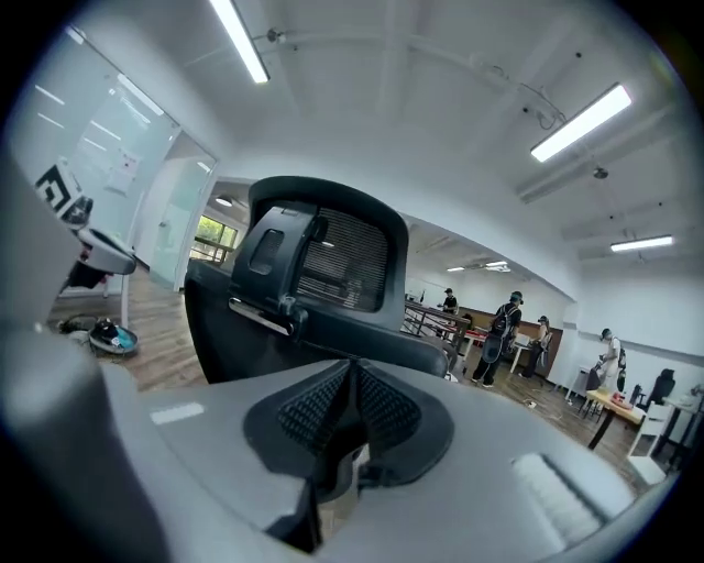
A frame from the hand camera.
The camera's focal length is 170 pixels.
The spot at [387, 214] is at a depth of 0.227 metres.
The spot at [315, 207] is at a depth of 0.226 metres.
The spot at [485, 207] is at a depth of 2.146 metres.
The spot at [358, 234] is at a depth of 0.243 metres.
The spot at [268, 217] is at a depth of 0.188 metres.
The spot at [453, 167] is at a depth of 2.134 metres.
